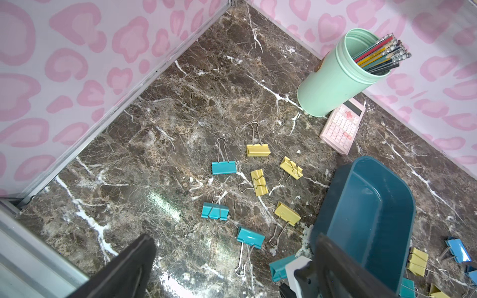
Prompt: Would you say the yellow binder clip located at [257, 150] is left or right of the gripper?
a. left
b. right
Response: b

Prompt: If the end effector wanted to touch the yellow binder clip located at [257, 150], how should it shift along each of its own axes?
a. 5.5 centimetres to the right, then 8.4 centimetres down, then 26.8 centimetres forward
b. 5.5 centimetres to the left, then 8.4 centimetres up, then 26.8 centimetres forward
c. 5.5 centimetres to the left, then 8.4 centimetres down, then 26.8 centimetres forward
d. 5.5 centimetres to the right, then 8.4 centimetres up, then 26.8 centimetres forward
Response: a

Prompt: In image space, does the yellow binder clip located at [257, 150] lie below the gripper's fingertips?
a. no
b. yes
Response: a

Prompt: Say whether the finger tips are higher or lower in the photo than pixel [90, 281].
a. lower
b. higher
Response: b

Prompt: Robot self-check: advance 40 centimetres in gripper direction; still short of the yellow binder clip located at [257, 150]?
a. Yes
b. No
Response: b

